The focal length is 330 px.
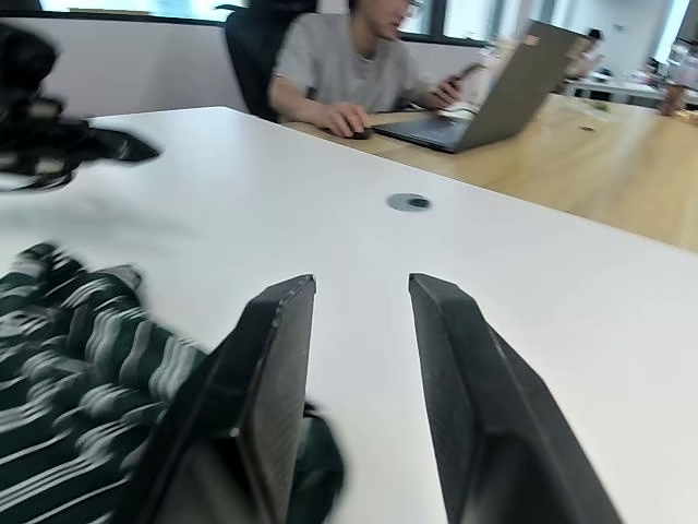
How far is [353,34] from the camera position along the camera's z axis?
0.897 metres

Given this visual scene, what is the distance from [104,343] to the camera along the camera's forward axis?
18.5 cm

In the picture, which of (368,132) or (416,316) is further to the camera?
(368,132)

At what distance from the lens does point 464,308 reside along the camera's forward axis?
72 mm

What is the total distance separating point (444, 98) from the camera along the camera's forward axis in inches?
36.05

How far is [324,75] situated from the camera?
91.3 centimetres

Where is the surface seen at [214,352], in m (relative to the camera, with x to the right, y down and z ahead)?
(-0.026, 0.014, 0.063)

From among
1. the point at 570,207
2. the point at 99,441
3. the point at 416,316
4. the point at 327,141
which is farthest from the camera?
the point at 327,141

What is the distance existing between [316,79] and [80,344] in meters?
0.929

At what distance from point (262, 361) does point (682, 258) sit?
0.457 metres

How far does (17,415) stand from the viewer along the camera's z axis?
157 millimetres

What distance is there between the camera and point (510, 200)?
44.0cm

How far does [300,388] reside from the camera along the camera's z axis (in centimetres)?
8.1

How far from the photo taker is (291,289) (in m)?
0.081

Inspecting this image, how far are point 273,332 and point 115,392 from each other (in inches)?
6.07

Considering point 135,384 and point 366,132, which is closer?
point 135,384

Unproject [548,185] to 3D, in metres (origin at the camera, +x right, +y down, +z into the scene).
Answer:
(0.303, -0.144, 0.516)

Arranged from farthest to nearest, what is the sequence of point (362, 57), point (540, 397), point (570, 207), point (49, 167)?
point (362, 57)
point (570, 207)
point (49, 167)
point (540, 397)

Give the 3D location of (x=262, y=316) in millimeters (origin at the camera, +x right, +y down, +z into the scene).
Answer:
(-19, 8, 70)

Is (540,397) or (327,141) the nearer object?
(540,397)

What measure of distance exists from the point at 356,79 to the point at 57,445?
40.10 inches

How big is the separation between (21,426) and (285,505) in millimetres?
167

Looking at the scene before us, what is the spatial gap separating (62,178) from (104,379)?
0.725 feet
